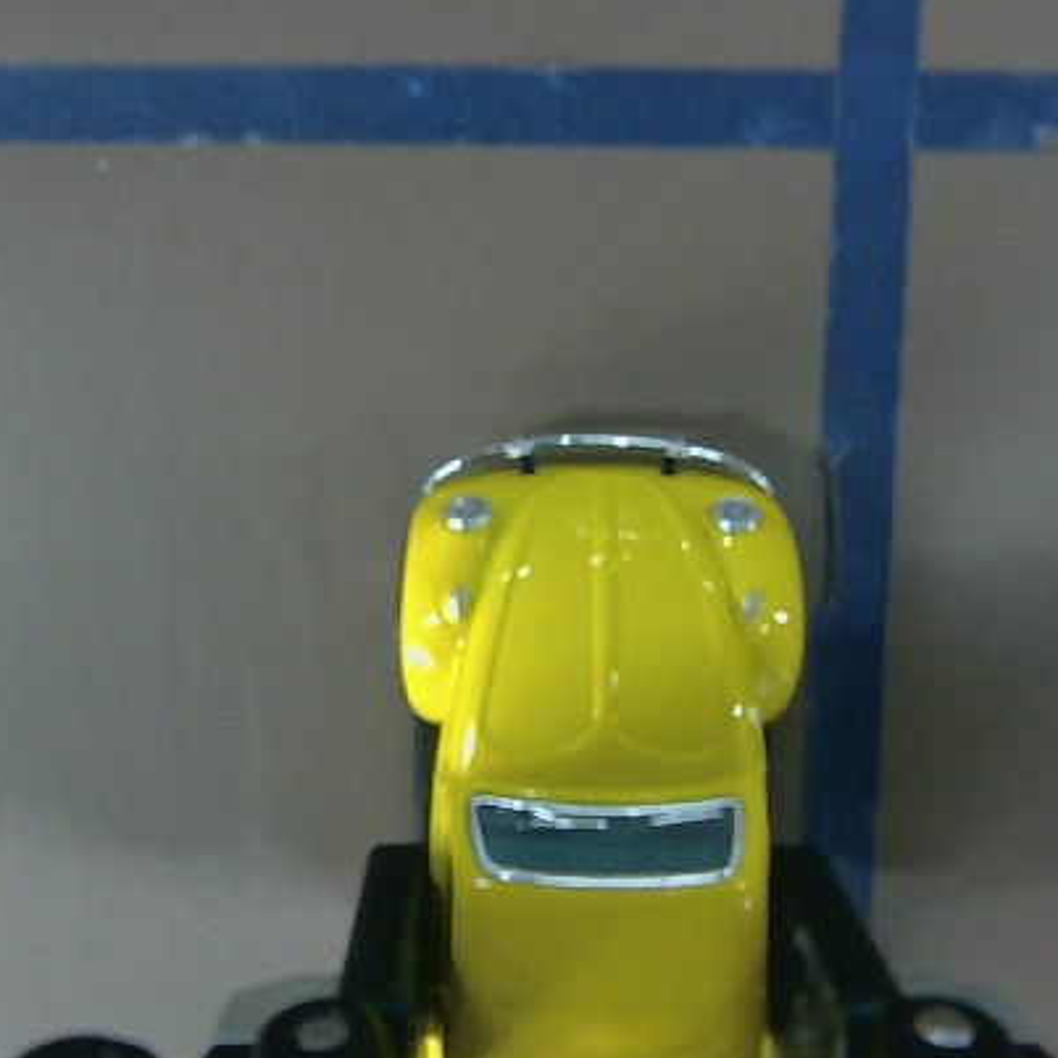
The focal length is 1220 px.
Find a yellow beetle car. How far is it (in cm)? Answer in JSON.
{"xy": [601, 606], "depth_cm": 13.4}
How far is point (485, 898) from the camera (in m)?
0.127
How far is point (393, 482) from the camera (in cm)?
16.0
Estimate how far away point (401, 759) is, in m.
0.165
